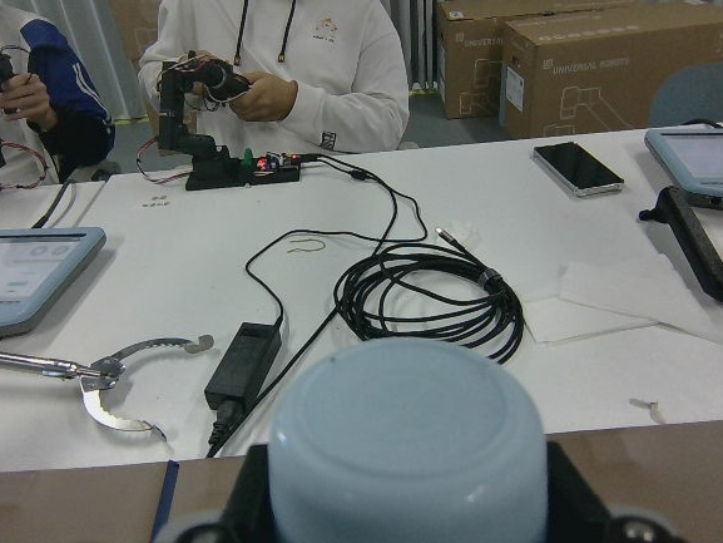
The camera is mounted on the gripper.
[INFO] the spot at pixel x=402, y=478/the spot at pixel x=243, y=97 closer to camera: spot at pixel x=402, y=478
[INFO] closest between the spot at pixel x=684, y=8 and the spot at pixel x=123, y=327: spot at pixel x=123, y=327
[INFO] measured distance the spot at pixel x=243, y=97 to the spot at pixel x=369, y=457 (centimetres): 111.7
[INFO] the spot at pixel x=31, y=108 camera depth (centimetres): 112.0
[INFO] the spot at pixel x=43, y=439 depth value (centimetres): 59.7
